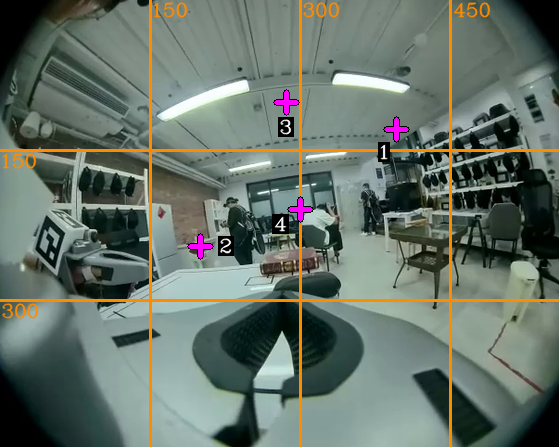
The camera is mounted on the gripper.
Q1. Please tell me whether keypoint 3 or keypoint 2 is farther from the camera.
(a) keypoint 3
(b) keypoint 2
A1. b

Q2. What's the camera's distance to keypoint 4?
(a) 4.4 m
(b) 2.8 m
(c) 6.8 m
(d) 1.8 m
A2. a

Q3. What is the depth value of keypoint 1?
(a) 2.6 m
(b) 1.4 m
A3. a

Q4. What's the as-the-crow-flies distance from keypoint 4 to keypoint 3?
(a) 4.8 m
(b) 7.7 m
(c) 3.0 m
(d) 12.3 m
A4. c

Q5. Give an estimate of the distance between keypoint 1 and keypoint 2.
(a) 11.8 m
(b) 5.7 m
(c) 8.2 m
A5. b

